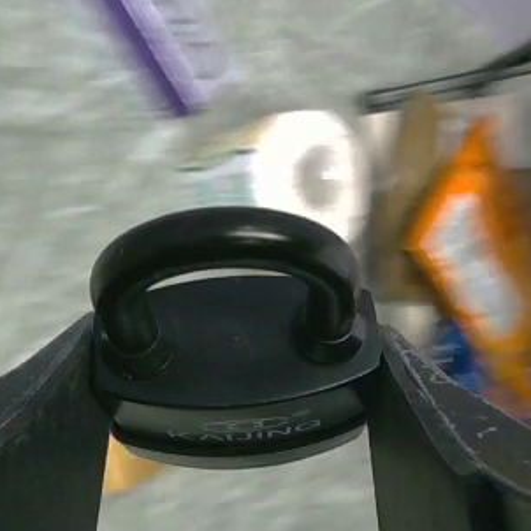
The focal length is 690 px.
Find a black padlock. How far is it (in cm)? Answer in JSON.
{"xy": [220, 371], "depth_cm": 12.2}
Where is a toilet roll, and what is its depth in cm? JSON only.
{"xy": [299, 162], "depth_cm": 46.1}
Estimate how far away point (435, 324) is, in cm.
65.6
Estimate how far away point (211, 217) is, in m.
0.099
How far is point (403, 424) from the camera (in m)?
0.105
